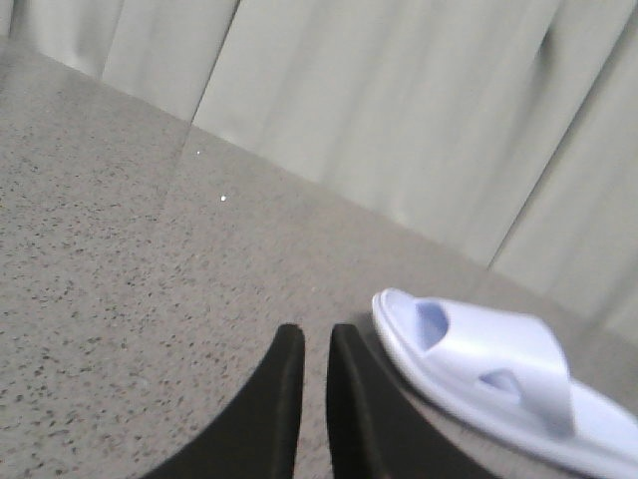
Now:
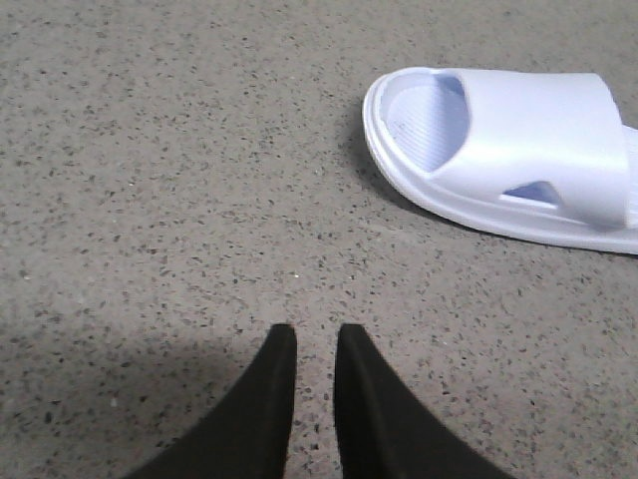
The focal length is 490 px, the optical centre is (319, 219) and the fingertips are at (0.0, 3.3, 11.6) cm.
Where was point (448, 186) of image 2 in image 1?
[437, 363]
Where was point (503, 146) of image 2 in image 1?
[475, 340]
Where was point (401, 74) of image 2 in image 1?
[396, 292]
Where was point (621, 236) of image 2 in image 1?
[572, 446]
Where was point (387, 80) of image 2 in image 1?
[387, 291]
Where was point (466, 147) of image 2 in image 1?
[447, 339]
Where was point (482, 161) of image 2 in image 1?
[461, 351]
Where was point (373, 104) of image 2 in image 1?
[379, 299]
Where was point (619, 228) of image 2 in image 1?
[569, 435]
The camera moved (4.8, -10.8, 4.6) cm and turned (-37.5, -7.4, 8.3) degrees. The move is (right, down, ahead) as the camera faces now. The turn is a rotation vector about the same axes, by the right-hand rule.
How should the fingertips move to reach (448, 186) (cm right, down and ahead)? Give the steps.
Same point in image 1: (437, 363)
Lens distortion: small
With the camera's turn undone = (437, 363) rotated by (37.5, 7.4, -8.3) degrees = (511, 3)
Disparity in y = 3 - 186 = -183 px
Pixels from centre = 3 - 219 = -216 px
Depth = (focal length * move down - pixels from centre * move ahead) / disparity = (490 * (-10.8) - (-216) * 4.6) / (-183) = (-5292 - (-993.6)) / (-183) = -4298.4 / (-183) = 23.5 cm
Right of the camera = (x - centre x) * depth / focal length = (448 - 319) * 23.5 / 490 = 6.2 cm
Down from the camera = (y - centre y) * depth / focal length = (186 - 219) * 23.5 / 490 = -1.6 cm
From the fingertips = (right, down, depth) - fingertips = (6.2, -1.6, 23.5) - (0.0, 3.3, 11.6) = (6.2, -4.9, 11.9) cm
Between the fingers? no
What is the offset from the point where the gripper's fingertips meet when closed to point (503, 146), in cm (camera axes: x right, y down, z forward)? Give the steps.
Same point in image 1: (475, 340)
Lens distortion: small
With the camera's turn undone = (475, 340) rotated by (37.5, 7.4, -8.3) degrees = (558, -31)
Disparity in y = -31 - 146 = -177 px
Pixels from centre = -31 - 219 = -250 px
Depth = (focal length * move down - pixels from centre * move ahead) / disparity = (490 * (-10.8) - (-250) * 4.6) / (-177) = (-5292 - (-1150)) / (-177) = -4142 / (-177) = 23.4 cm
Right of the camera = (x - centre x) * depth / focal length = (503 - 319) * 23.4 / 490 = 8.8 cm
Down from the camera = (y - centre y) * depth / focal length = (146 - 219) * 23.4 / 490 = -3.5 cm
From the fingertips = (right, down, depth) - fingertips = (8.8, -3.5, 23.4) - (0.0, 3.3, 11.6) = (8.8, -6.8, 11.8) cm
Between the fingers? no
